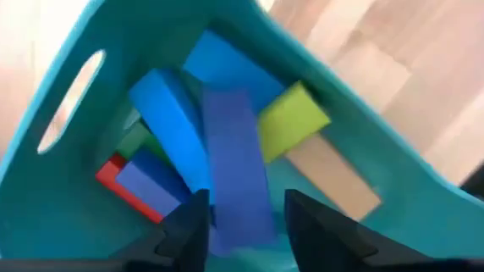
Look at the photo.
If I'm looking into the lens and want the tan bar seen at (337, 180) moved next to the long purple bar seen at (238, 161), do I move it to my right or left? Answer: Right
Suppose a gust pushed the tan bar seen at (337, 180) rightward in the camera's view. Would that bring it nearer to the long purple bar seen at (238, 161) side to side? Answer: No
If I tell someone to run a cable straight from the camera to one object, which needs more cable, the long purple bar seen at (238, 161) or the tan bar seen at (337, 180)? Answer: The tan bar
